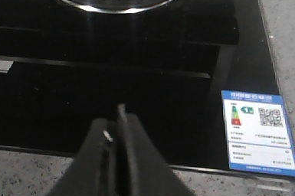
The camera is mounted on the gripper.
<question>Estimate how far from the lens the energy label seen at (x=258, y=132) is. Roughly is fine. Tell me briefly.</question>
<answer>The depth of the energy label seen at (x=258, y=132) is 0.27 metres.</answer>
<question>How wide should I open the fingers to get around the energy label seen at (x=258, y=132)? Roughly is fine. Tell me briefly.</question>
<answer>Side to side, the width of the energy label seen at (x=258, y=132) is about 0.05 metres.</answer>
